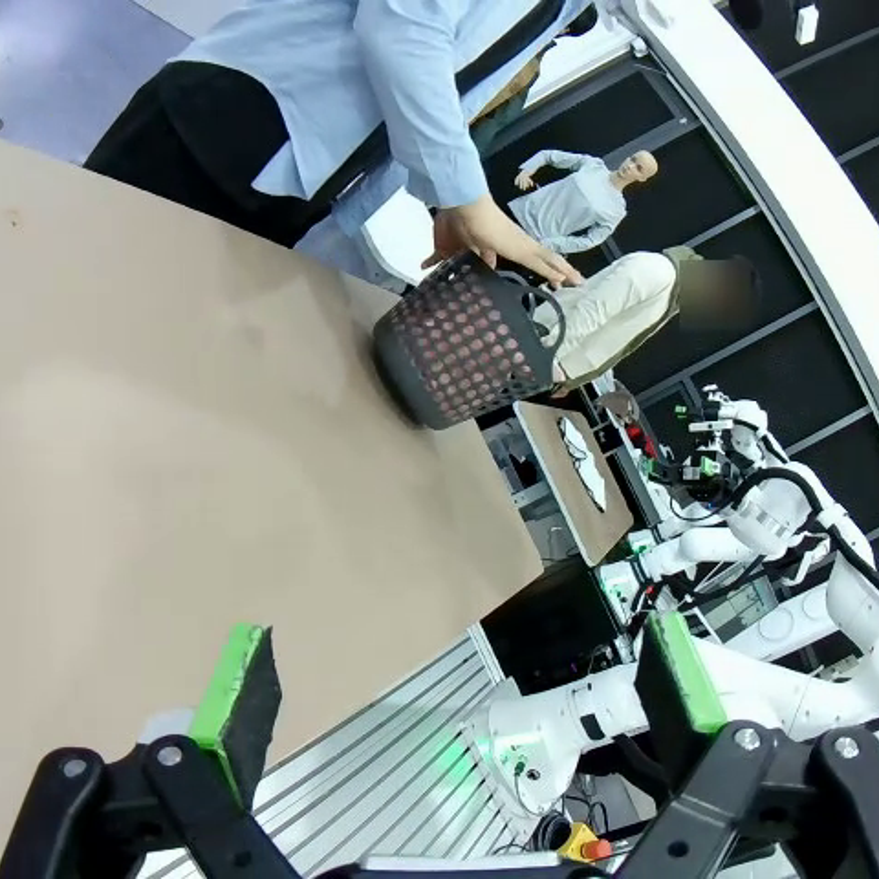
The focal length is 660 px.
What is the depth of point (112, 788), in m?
0.09
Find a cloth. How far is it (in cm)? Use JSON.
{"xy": [570, 215], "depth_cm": 344.4}
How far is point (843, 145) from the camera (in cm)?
400.5
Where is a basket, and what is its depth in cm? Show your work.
Position in the image: (460, 352)
Edges: (440, 266), (496, 407)
Apparent span = sqrt((496 - 440)^2 + (407 - 266)^2) = 152 px
True span ≈ 22.3 cm
Distance from the camera = focal length * true span / apparent span = 660 * 22.3 / 152 = 96.8 cm
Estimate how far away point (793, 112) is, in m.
4.14
